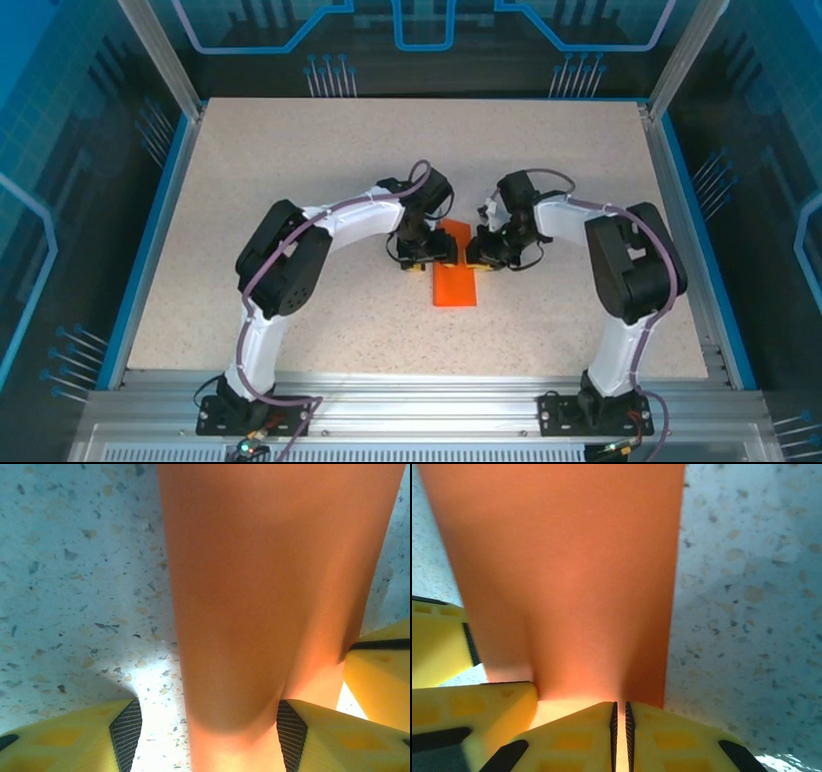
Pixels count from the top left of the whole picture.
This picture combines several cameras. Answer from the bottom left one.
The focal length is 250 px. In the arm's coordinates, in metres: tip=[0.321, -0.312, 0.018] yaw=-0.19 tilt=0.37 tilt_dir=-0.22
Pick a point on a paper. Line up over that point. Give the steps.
Paper: at (269, 592)
Going straight down, the gripper lands at: (206, 706)
Gap right in the image ≈ 0.022 m
Gap up in the image ≈ 0.043 m
Image right, in the arm's axes = (cos(yaw), sin(yaw)) = (cos(-0.19), sin(-0.19)) = (0.982, -0.189)
Image up, in the arm's axes = (-sin(yaw), cos(yaw)) = (0.189, 0.982)
Move = gap right × image right + gap up × image up = 0.022 × (0.982, -0.189) + 0.043 × (0.189, 0.982) = (0.030, 0.038) m
New position = tip + move = (0.321, -0.312) + (0.030, 0.038) = (0.351, -0.274) m
Distance to move = √(0.030² + 0.038²) = 0.048 m
Lined up to begin with (within 0.02 m)? 0.048 ≥ 0.02, so no
